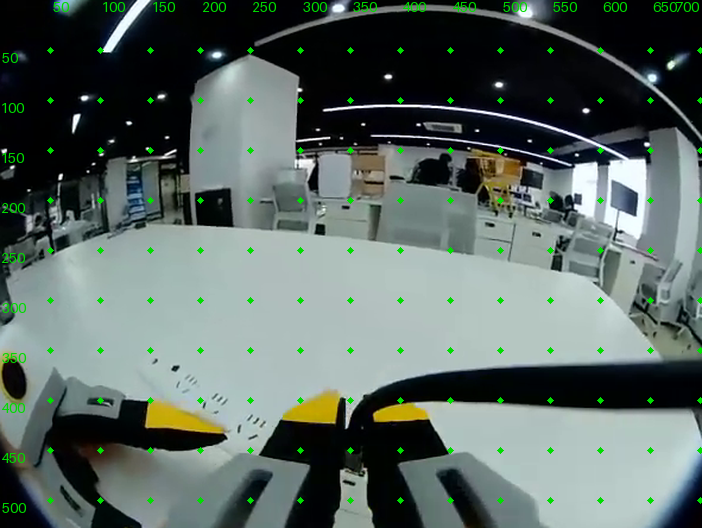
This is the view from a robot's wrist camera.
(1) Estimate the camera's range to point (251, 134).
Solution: 7.7 ft
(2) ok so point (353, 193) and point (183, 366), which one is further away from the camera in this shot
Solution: point (353, 193)
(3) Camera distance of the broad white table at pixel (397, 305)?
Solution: 1.2 ft
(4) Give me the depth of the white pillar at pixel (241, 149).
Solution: 7.4 ft
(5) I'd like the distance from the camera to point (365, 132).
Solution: 15.9 ft
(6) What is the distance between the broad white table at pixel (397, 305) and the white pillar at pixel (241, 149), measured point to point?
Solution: 8.5 ft
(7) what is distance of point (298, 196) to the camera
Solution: 7.3 ft
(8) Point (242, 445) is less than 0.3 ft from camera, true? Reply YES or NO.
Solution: NO
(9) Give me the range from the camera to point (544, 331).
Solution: 0.9 ft
